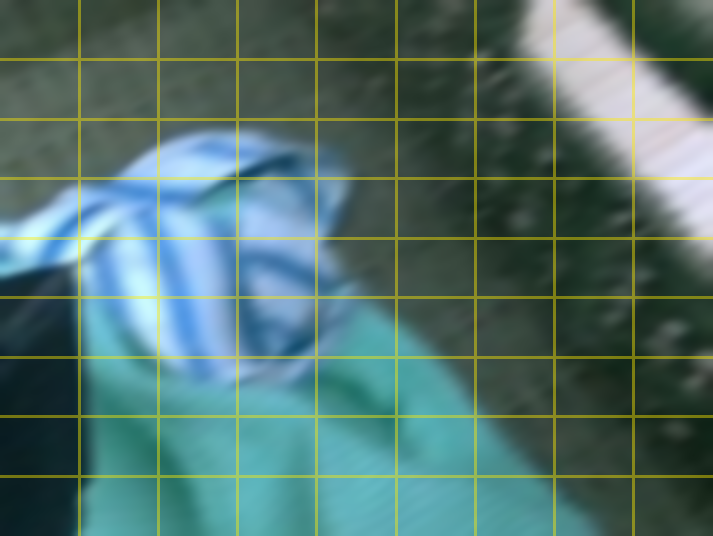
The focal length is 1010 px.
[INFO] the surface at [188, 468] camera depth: 8.0 inches.
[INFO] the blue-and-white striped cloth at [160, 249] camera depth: 8.6 inches.
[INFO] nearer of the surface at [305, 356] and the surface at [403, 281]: The surface at [305, 356].
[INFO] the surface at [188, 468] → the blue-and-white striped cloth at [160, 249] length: 1.9 inches.
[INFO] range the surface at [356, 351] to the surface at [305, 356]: 0.9 inches.
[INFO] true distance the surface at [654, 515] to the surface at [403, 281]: 3.2 inches.
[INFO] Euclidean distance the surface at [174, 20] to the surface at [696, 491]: 7.6 inches.
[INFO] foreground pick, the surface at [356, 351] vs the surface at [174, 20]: The surface at [356, 351].
